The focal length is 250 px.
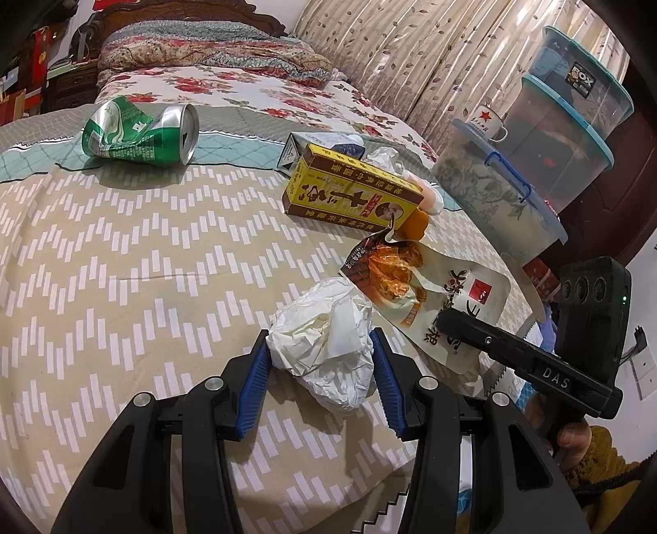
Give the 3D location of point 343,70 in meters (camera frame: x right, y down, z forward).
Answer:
(0.155, -1.456, 1.331)

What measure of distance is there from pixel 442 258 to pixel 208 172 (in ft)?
0.678

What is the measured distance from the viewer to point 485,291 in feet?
0.496

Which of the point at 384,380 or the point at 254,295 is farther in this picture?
the point at 254,295

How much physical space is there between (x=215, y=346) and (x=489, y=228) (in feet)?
2.346

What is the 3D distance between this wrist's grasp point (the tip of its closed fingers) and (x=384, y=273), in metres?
0.073

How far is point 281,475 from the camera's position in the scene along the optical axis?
9.0 centimetres

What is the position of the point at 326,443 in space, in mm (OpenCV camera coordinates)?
(2, 85, 109)

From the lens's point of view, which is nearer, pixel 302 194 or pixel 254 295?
pixel 254 295

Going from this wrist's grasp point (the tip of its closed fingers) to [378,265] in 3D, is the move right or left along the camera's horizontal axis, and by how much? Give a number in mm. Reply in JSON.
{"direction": "right", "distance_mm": 40}

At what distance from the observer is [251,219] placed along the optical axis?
180mm

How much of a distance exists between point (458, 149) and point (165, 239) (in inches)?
29.18

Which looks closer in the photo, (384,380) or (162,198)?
(384,380)

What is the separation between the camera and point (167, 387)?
9.1 cm

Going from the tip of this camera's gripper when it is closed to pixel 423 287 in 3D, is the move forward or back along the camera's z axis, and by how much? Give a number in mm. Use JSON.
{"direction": "forward", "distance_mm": 35}

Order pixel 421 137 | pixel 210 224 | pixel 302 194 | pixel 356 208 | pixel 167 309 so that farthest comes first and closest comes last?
pixel 421 137 > pixel 356 208 > pixel 302 194 > pixel 210 224 > pixel 167 309

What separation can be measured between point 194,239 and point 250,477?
0.140 metres

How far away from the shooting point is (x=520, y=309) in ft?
1.151

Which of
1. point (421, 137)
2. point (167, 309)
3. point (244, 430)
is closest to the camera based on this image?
point (244, 430)

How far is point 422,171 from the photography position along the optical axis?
0.552m

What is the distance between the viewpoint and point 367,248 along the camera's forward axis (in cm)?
18.2

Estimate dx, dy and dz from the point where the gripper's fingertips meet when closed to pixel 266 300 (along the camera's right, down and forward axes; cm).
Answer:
(-3.2, -2.1, 1.5)

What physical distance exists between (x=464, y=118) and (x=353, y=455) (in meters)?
1.462

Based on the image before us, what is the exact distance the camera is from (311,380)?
0.326 feet

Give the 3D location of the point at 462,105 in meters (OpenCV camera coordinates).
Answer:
(0.739, -0.903, 0.946)

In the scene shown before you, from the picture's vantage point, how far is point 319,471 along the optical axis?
98mm

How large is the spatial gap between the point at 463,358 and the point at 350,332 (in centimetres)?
11.5
